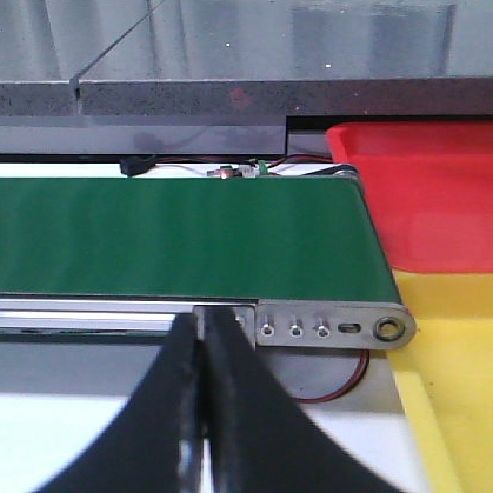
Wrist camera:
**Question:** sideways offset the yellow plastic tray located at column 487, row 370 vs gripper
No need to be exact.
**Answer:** About 0.17 m to the right.

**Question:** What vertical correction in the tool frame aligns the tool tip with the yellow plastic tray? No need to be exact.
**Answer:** That's 0.15 m down, gripper frame.

